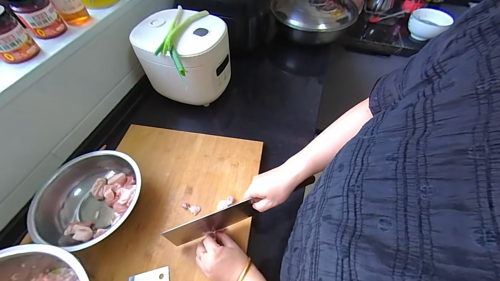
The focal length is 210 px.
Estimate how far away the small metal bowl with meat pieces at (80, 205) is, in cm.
46.2
